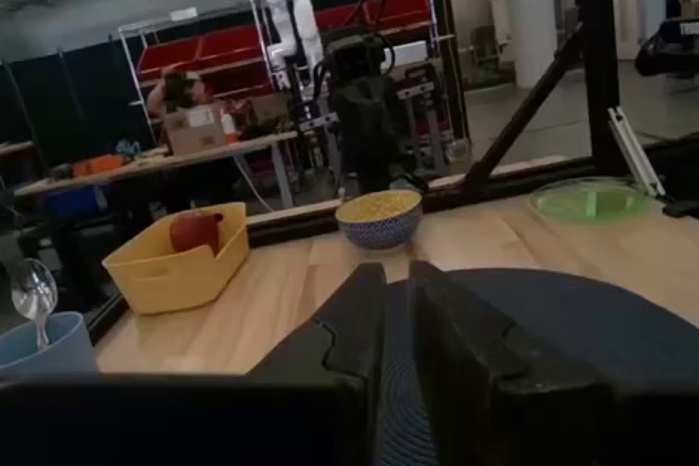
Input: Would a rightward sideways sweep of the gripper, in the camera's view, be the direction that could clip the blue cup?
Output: no
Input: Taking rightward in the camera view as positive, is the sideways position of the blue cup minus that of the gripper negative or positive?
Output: negative
